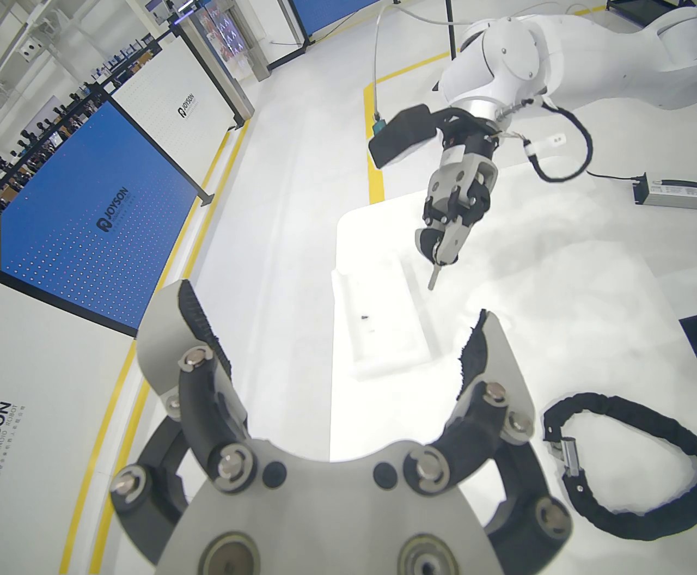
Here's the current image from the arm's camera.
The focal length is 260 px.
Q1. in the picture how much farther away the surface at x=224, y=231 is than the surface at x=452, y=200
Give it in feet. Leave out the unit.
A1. 6.4

